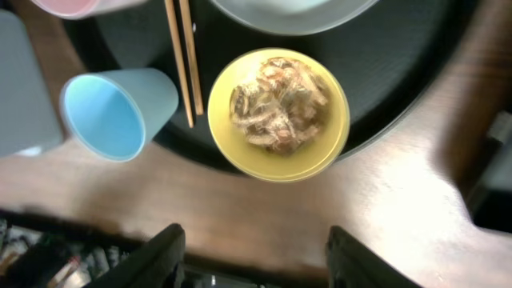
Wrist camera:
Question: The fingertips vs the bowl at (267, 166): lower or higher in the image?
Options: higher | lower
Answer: lower

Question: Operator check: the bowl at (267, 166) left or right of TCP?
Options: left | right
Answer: right

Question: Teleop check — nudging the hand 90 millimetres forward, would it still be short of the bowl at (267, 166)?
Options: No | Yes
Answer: Yes

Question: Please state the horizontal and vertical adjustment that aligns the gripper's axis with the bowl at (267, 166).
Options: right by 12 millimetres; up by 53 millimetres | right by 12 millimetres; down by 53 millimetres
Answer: right by 12 millimetres; down by 53 millimetres

